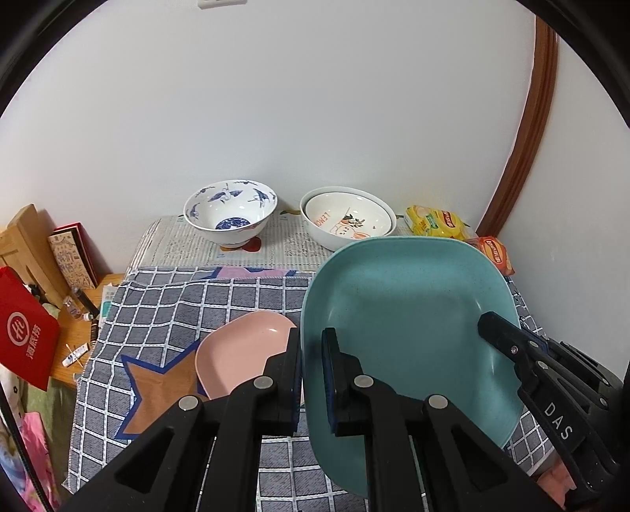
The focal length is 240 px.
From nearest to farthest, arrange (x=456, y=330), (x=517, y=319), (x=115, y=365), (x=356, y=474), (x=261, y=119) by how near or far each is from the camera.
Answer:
(x=356, y=474)
(x=517, y=319)
(x=456, y=330)
(x=115, y=365)
(x=261, y=119)

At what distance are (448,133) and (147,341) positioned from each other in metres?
0.745

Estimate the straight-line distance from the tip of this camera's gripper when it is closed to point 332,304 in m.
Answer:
0.025

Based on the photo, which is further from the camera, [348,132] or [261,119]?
[348,132]

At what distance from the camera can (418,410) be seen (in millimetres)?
67

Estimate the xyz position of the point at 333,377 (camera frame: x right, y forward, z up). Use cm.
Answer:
(0.8, 8.1, -3.7)

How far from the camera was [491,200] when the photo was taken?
60.0 centimetres

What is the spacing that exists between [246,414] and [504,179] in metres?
0.842

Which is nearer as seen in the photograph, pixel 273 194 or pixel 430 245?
pixel 430 245

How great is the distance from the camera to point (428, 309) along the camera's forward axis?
0.149 m

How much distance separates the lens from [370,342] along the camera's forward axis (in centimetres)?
14.0

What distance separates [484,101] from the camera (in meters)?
0.370

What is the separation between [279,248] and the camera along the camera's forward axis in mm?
467

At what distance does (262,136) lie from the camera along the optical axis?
0.432m

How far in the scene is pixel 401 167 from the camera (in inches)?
20.30

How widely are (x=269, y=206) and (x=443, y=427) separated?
0.457 meters

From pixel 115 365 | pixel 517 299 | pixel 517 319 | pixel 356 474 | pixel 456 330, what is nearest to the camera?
pixel 356 474

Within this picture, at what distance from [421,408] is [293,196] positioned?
533 millimetres

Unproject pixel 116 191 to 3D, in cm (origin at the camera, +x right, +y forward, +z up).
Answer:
(-48.3, 43.3, 20.6)

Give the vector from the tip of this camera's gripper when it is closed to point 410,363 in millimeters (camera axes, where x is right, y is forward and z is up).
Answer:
(62, 5, -21)

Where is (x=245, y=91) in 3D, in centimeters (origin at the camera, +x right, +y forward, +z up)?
(-12.5, 35.7, 35.1)

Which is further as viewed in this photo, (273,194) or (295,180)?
(295,180)

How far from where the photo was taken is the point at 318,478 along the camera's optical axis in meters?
0.208

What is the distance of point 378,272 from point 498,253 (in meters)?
0.499

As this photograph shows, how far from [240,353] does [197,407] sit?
25.3 cm

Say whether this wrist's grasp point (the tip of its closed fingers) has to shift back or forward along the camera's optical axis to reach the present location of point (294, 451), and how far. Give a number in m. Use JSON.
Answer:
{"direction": "forward", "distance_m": 0.099}

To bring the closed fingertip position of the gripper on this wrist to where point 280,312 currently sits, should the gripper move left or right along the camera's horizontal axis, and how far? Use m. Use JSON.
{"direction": "left", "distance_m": 0.046}
